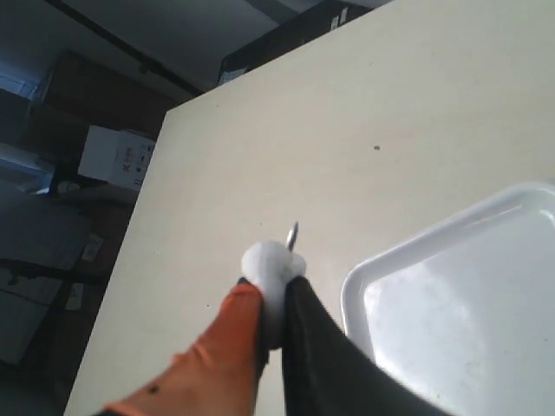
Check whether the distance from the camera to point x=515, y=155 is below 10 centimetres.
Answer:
No.
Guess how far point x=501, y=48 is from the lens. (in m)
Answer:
Around 0.345 metres.
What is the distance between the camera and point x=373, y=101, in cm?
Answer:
Around 44.5 centimetres.
